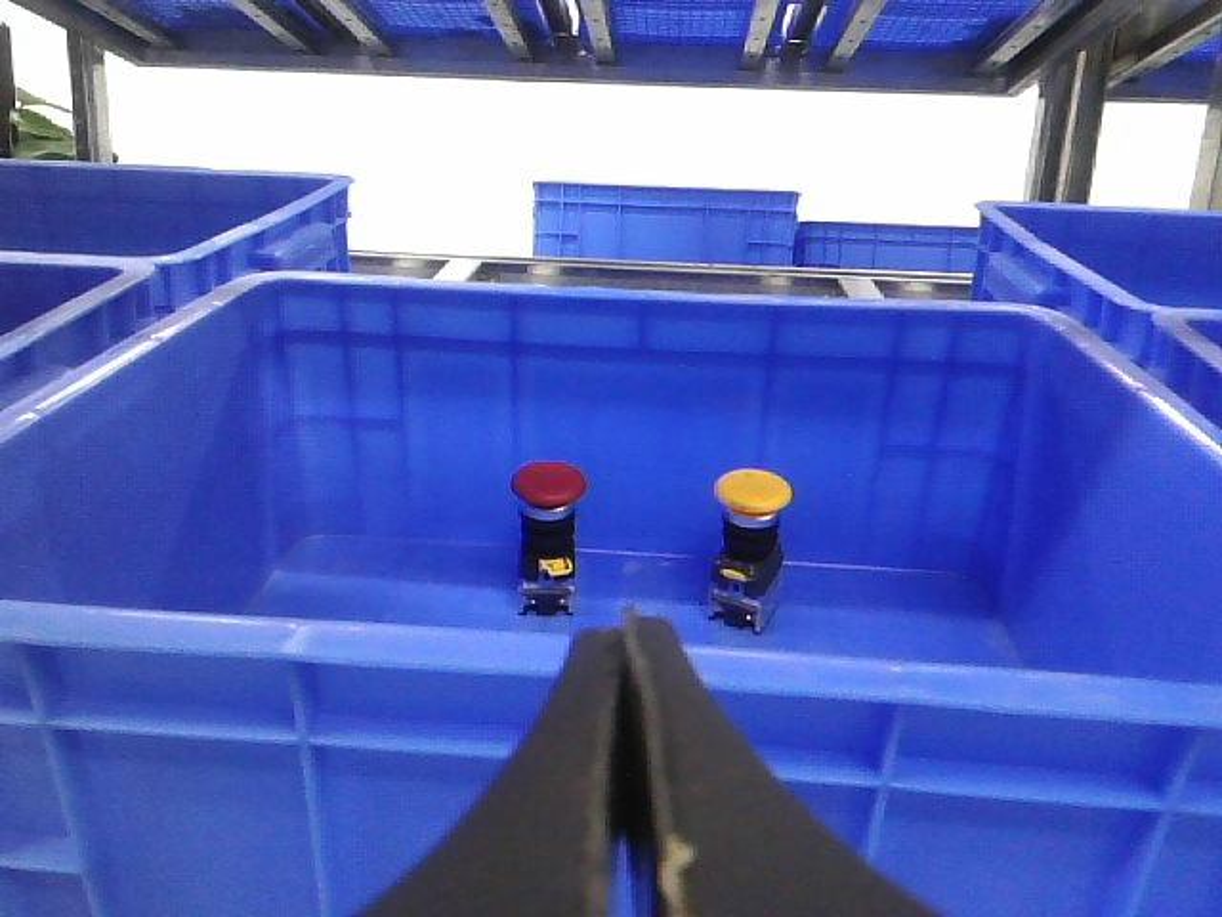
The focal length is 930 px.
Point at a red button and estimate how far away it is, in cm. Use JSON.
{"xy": [548, 486], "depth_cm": 46.7}
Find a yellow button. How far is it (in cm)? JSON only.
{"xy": [753, 491], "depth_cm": 46.1}
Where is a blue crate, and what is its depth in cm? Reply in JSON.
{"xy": [892, 247], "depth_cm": 166.1}
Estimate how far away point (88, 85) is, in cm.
210.3
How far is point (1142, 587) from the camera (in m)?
0.360
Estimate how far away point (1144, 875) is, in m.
0.227
